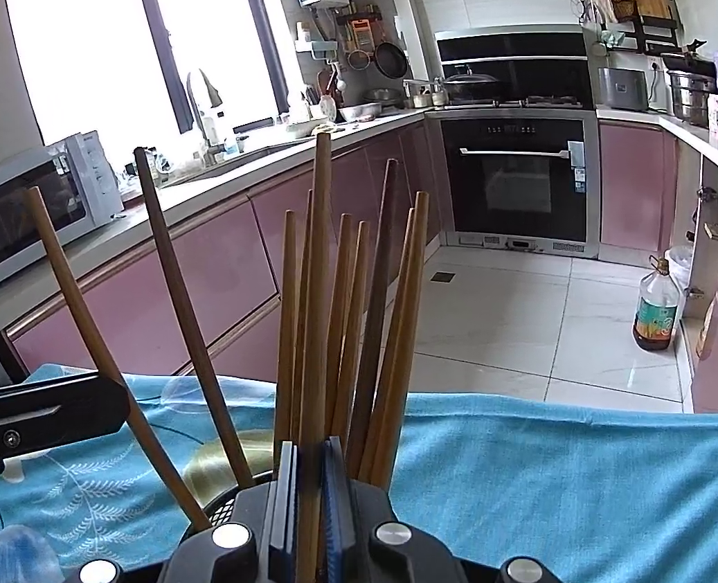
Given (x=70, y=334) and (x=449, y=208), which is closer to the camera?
(x=70, y=334)

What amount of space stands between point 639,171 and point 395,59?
163.1 centimetres

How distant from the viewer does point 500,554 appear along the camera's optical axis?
0.654 feet

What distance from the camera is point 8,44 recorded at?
33.52 inches

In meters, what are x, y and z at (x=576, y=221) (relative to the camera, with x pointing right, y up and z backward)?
(1.148, 0.394, -2.019)

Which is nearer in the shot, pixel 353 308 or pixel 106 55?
pixel 353 308

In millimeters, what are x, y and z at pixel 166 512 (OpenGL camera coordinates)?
(-139, -160, -258)

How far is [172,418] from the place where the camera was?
348mm

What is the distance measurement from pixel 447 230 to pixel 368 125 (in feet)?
3.012

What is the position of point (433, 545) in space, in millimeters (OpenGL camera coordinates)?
(16, -49, -72)

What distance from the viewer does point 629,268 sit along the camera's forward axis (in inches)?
75.57

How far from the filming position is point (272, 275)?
1.232 m

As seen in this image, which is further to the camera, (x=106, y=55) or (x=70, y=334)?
(x=106, y=55)

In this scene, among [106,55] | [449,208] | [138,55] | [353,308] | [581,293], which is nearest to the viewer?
[353,308]

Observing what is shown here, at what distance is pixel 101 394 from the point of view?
11.2 centimetres

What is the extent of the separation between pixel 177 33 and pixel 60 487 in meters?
1.990

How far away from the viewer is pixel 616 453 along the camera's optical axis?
9.50 inches

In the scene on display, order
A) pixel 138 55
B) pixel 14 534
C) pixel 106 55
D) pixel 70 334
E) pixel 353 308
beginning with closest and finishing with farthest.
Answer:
pixel 353 308, pixel 14 534, pixel 70 334, pixel 106 55, pixel 138 55

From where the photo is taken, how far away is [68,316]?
27.11 inches

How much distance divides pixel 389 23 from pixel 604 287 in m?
2.051

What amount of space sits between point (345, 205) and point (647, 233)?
1.560m

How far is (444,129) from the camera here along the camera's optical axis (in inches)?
83.90

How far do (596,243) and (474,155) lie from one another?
78.9 cm
